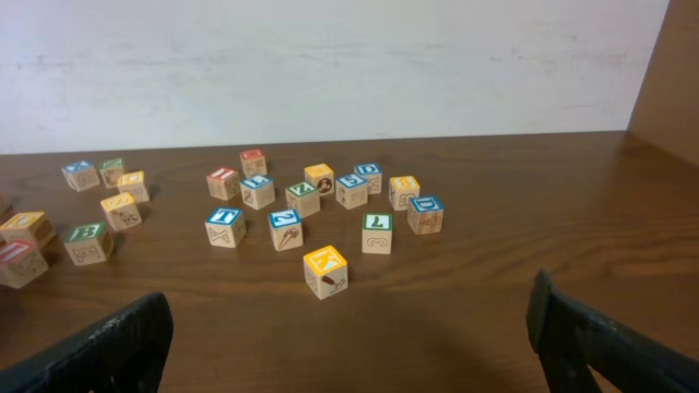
- Does the block at (323, 262) appear on the left or right relative to the tool tip?
- From what I can see, left.
- Along the approach direction, how far must the gripper still advance to reach the block at (323, 262)? Use cm.
- Around 18.5 cm to go.
